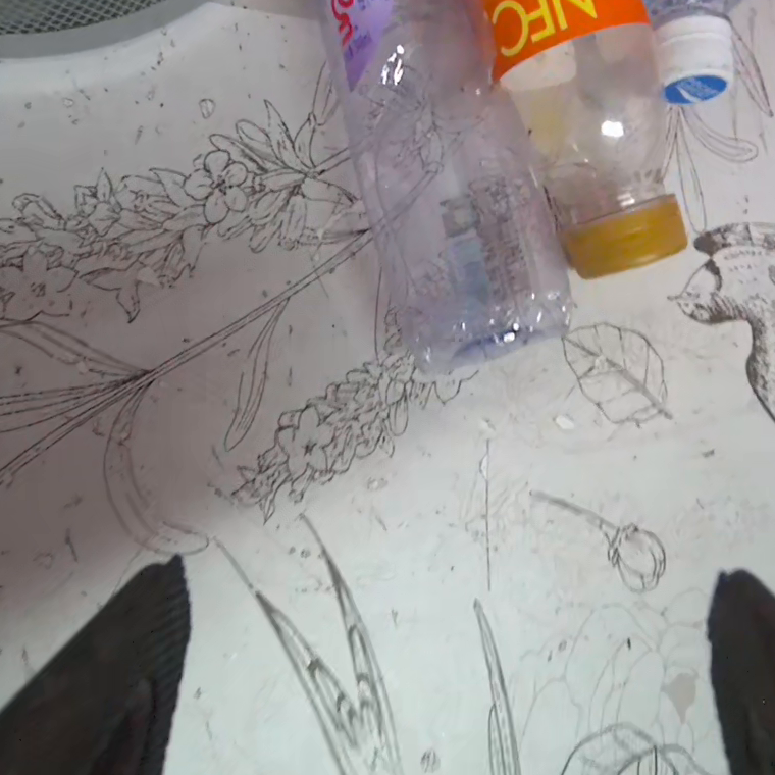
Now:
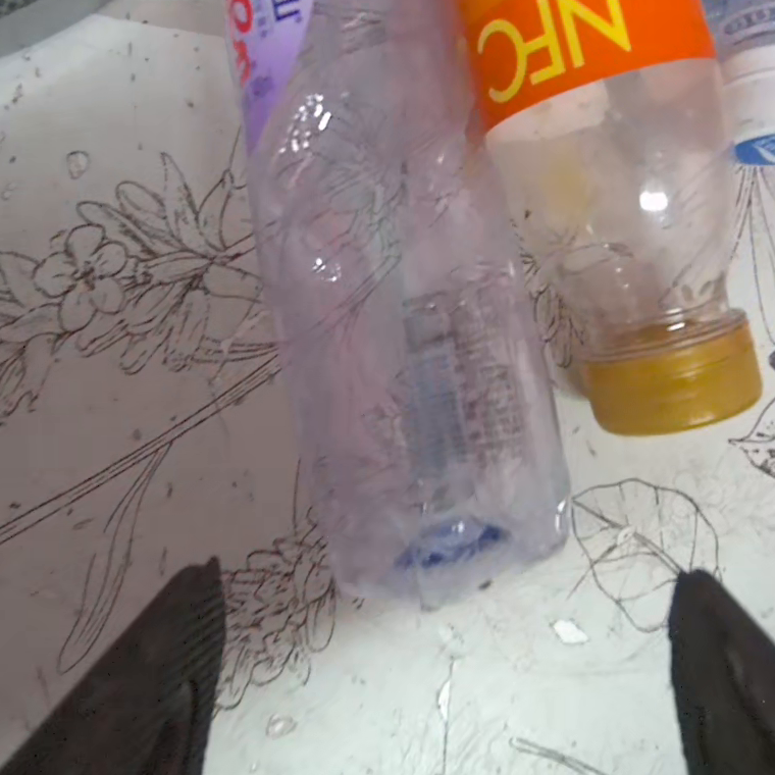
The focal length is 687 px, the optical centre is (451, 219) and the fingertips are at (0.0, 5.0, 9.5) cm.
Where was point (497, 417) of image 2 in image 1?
[509, 276]
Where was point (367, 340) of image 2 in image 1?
[418, 228]
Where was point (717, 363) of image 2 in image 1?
[656, 221]
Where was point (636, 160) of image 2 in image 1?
[598, 105]
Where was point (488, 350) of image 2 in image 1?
[502, 231]
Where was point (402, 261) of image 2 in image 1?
[438, 174]
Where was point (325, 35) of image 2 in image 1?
[402, 9]
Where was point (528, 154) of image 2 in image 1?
[527, 95]
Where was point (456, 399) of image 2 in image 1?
[481, 267]
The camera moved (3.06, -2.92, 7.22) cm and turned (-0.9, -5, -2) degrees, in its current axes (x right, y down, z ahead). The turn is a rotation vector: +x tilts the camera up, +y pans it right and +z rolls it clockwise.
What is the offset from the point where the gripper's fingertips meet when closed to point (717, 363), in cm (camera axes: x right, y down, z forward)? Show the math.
Same point in image 1: (656, 221)
Lens distortion: small
Without the rotation = (656, 221) rotated by (0.9, 5, 2) degrees = (723, 219)
Shift in y = 219 - 363 = -144 px
Pixels from centre = 219 - 219 = 0 px
Depth = (focal length * move down - pixels from centre * move ahead) / shift = (687 * (-2.92) - 0 * 7.22) / (-144) = (-2006.04 - 0) / (-144) = -2006.04 / (-144) = 13.9 cm
Right of the camera = (x - centre x) * depth / focal length = (717 - 451) * 13.9 / 687 = 5.4 cm
Down from the camera = (y - centre y) * depth / focal length = (363 - 219) * 13.9 / 687 = 2.9 cm
From the fingertips = (right, down, depth) - fingertips = (5.4, 2.9, 13.9) - (0.0, 5.0, 9.5) = (5.4, -2.1, 4.4) cm
Is that point where the fingertips would close? no
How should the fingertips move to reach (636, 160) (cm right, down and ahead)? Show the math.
Same point in image 1: (598, 105)
Lens distortion: small, but non-square pixels can throw off triangulation
Depth ~ 15.2 cm
Right of the camera = (x - centre x) * depth / focal length = (636 - 451) * 15.2 / 687 = 4.1 cm
Down from the camera = (y - centre y) * depth / focal length = (160 - 219) * 15.2 / 687 = -1.3 cm
From the fingertips = (right, down, depth) - fingertips = (4.1, -1.3, 15.2) - (0.0, 5.0, 9.5) = (4.1, -6.3, 5.7) cm
Is that point where the fingertips would close? no
